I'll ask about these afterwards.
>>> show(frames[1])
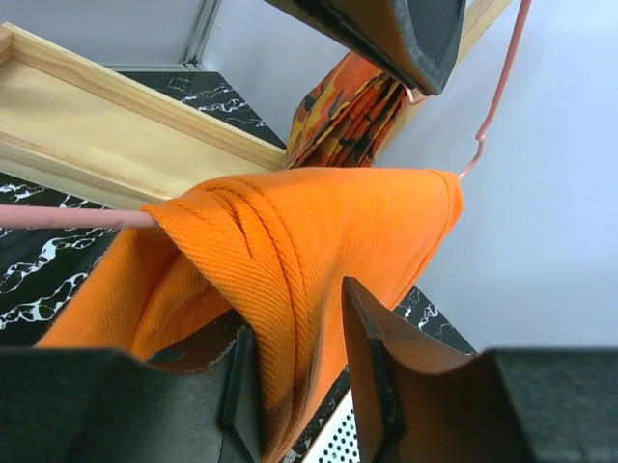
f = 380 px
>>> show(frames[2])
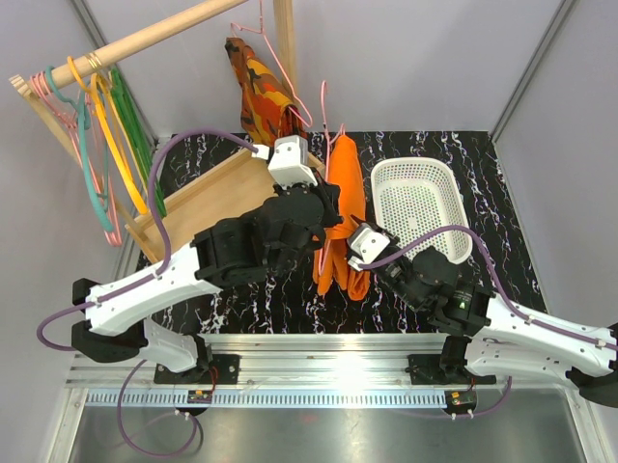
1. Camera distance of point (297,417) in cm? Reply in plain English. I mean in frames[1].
I'd say 12.7 cm.
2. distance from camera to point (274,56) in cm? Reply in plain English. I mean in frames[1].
Point (274,56) sits about 78.9 cm away.
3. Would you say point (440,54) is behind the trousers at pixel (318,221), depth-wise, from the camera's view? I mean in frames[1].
No
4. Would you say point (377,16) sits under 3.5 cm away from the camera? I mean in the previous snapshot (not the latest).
No
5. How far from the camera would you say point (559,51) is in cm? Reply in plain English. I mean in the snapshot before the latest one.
Estimated at 52.6 cm.
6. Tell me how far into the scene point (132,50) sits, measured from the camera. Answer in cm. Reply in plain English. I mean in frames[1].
Its depth is about 77.9 cm.
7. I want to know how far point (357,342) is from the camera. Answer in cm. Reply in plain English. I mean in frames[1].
The camera is 10.3 cm from point (357,342).
